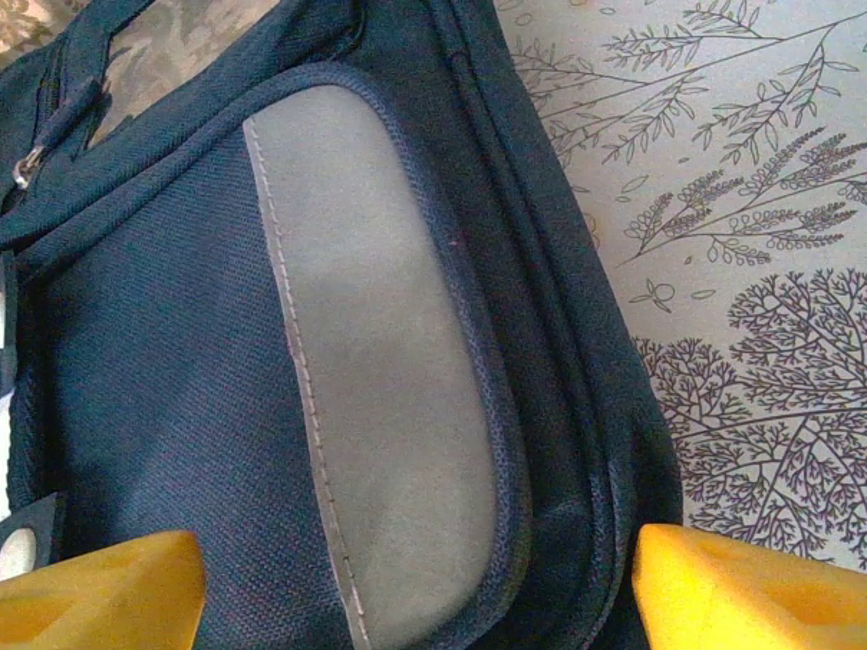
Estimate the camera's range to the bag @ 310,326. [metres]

0.104 m

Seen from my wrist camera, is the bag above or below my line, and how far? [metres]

up by 0.031 m

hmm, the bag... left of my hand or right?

left

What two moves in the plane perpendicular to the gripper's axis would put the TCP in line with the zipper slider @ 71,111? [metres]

left by 0.115 m, up by 0.064 m

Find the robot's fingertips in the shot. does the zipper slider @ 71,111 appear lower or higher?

higher

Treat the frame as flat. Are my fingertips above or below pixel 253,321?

below

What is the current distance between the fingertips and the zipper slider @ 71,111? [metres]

0.188 m

